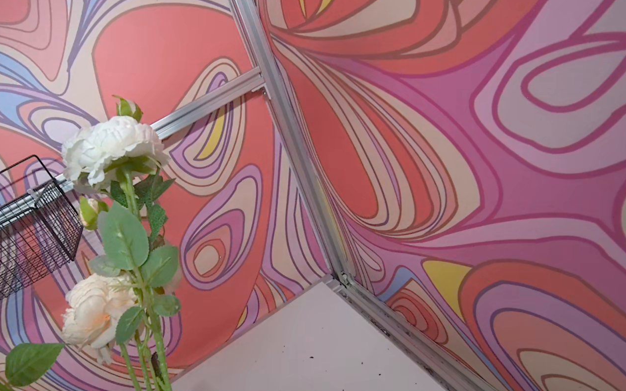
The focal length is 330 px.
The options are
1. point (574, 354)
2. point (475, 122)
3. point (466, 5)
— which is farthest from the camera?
point (574, 354)

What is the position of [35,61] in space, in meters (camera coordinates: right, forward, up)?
(-0.459, 0.490, 0.211)

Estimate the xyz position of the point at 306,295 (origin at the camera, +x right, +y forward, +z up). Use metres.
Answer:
(-0.021, 0.759, -0.218)

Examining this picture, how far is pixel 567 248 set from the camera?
0.32m

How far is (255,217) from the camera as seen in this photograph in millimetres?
717

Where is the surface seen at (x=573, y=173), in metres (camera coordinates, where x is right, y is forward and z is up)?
(0.183, 0.286, 0.012)

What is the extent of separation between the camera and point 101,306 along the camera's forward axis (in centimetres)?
23.8

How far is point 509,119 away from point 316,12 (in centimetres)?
26.5

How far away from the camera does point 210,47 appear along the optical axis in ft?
2.00

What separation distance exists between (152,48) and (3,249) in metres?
0.43

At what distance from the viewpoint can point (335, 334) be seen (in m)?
0.64

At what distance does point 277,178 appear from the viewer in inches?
28.44

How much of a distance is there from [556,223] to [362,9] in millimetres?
262

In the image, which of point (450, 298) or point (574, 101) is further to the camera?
point (450, 298)

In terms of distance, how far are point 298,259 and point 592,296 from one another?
1.773ft

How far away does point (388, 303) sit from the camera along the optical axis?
71.8 cm

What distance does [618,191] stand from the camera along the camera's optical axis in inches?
10.56

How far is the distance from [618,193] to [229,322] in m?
0.67

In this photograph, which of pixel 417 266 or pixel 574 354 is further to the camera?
pixel 417 266

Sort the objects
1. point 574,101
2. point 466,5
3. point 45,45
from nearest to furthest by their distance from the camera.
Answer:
point 574,101 < point 466,5 < point 45,45

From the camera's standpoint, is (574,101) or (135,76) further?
(135,76)

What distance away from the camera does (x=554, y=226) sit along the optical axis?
0.32m

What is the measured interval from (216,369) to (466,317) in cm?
47.3
